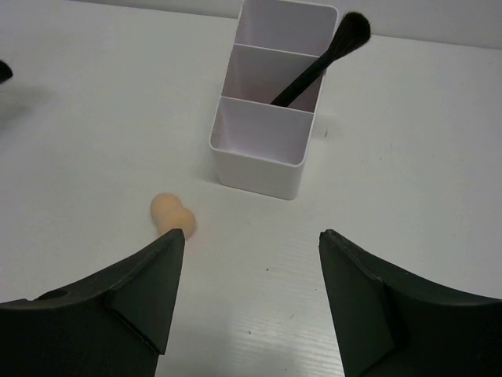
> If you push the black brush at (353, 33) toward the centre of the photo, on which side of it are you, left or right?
right
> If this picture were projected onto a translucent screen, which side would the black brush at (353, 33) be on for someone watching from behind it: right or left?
left
